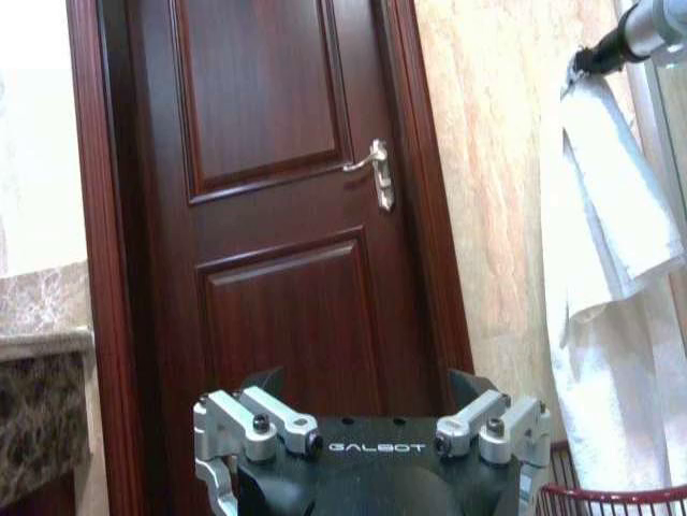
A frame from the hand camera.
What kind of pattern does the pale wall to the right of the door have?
Marble-like streaks
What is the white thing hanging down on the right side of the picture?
It is a piece of white cloth that looks like a towel.
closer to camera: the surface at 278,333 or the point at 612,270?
the point at 612,270
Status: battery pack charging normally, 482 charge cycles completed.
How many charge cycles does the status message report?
482 charge cycles
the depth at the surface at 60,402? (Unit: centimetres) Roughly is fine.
69cm
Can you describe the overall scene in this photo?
A closed, dark reddish-brown paneled door with a silver handle stands in a pale, stone-look wall. White cloth hangs on the right above the rim of a red basket. A black and silver robot gripper is visible at the bottom.
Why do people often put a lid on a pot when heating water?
A lid traps heat and steam, so the water boils sooner.
